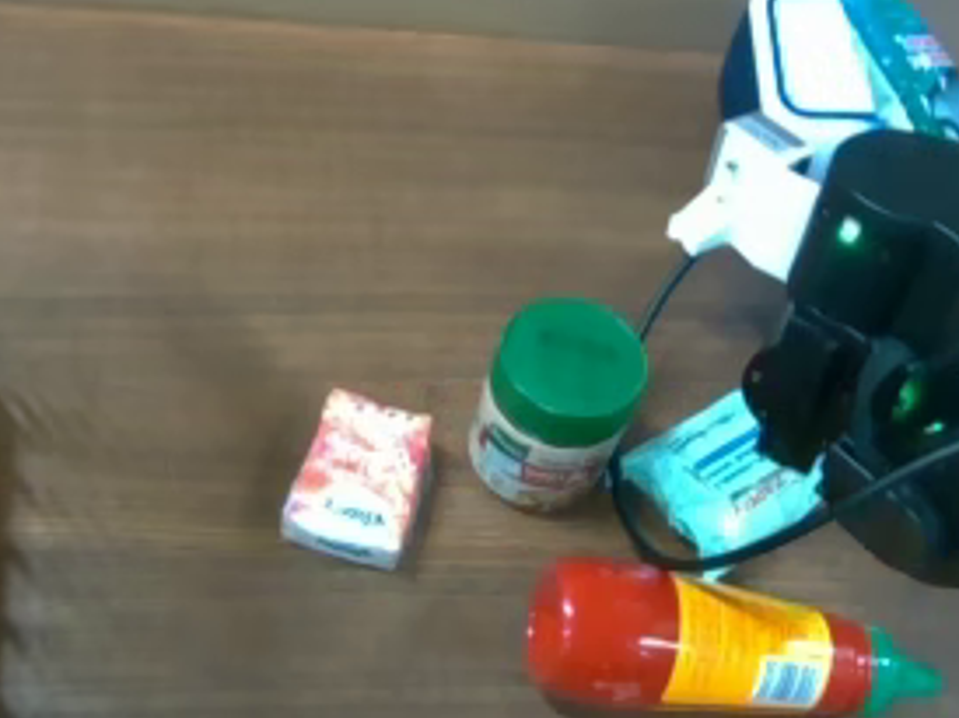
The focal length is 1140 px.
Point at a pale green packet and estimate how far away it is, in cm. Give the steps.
Pixel: (719, 488)
Opposite edges: (682, 425), (779, 530)
Size in pixels = √((779 - 682)² + (530 - 425)²) = 143 px
Actual size ≈ 6.7 cm
Distance from the camera = focal length · actual size / size in pixels = 1140 · 6.7 / 143 = 53.4 cm
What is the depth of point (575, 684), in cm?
46.3
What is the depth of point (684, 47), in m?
0.75
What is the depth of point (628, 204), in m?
0.67
